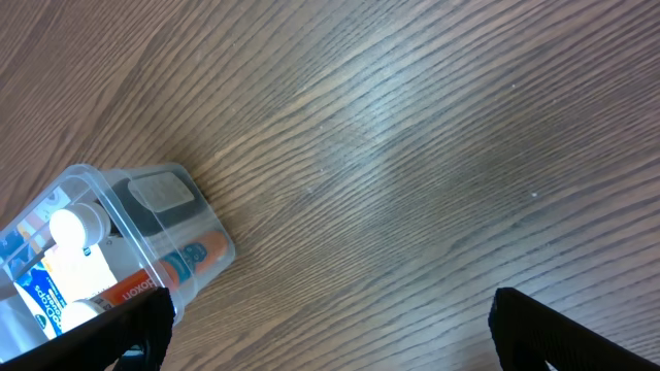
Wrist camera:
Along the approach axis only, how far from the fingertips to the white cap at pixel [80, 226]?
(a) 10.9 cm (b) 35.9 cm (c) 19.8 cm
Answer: a
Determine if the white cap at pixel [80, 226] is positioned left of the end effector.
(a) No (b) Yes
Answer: b
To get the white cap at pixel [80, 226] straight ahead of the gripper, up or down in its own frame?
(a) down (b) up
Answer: a
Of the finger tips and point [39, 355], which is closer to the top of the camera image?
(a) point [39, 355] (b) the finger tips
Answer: b
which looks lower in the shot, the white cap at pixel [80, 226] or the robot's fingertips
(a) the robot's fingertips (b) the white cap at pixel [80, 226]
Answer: a
